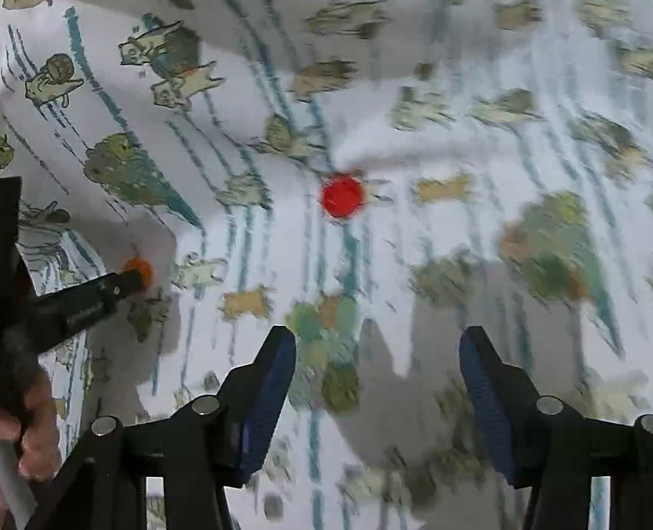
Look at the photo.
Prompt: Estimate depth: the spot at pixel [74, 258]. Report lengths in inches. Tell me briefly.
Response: Looks like 11.9 inches.

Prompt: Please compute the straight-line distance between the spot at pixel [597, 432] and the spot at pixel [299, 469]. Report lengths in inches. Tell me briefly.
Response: 6.6 inches

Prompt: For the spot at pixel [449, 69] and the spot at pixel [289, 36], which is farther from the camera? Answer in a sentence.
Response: The farther one is the spot at pixel [449, 69].

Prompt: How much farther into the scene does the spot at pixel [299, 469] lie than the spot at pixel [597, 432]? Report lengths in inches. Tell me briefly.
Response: by 5.0 inches

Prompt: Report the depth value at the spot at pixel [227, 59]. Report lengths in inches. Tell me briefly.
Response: Roughly 7.4 inches.

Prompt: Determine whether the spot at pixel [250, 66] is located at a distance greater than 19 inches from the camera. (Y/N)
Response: N

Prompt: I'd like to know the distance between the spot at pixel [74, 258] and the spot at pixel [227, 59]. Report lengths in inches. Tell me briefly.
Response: Best guess: 9.9 inches.

